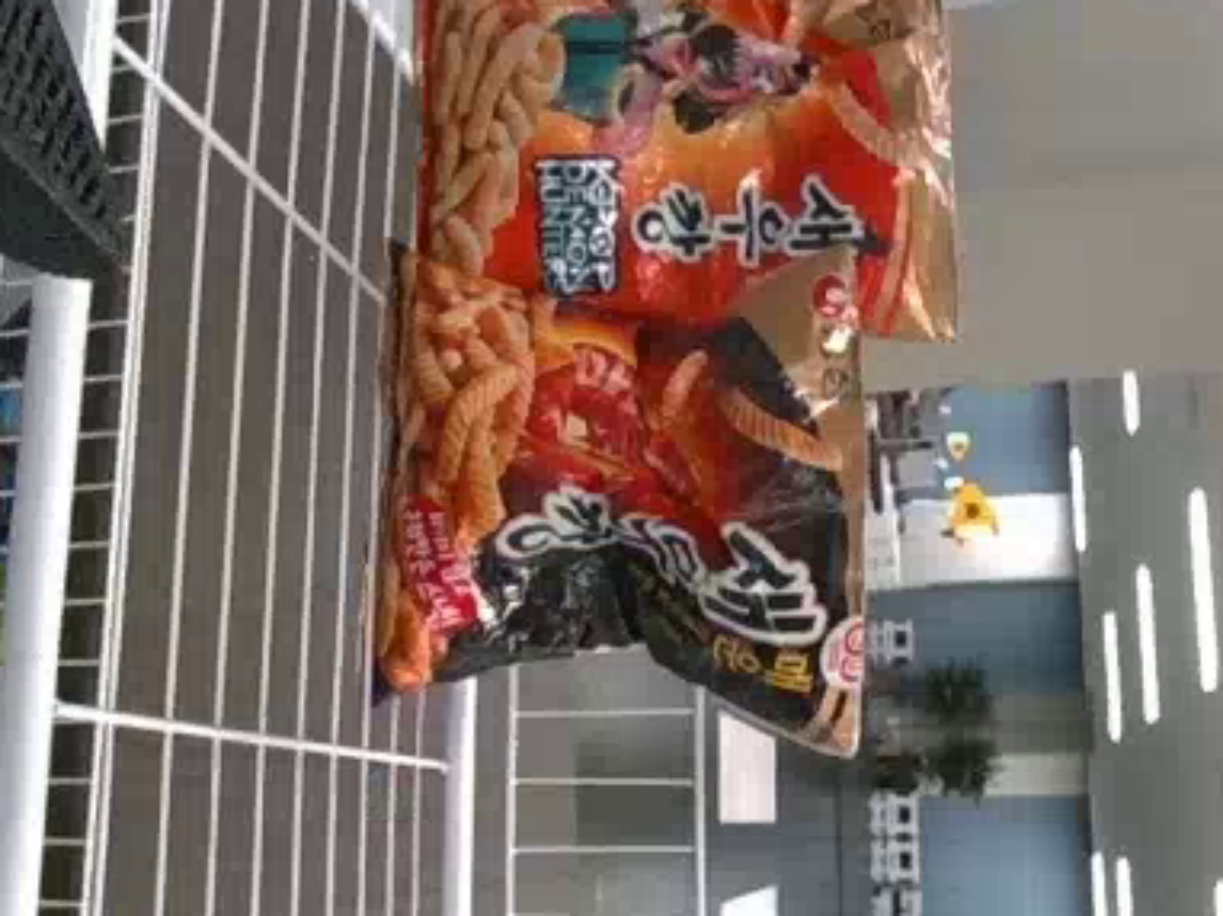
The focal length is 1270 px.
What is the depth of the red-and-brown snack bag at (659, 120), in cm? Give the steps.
Physical span ≈ 19.6 cm
Opposite edges: (428, 124), (950, 116)
Apparent span = sqrt((950 - 428)^2 + (124 - 116)^2) = 522 px
Distance = focal length * physical span / apparent span = 1270 * 19.6 / 522 = 47.7 cm
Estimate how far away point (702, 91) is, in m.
0.466
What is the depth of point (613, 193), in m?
0.474
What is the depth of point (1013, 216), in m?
1.638
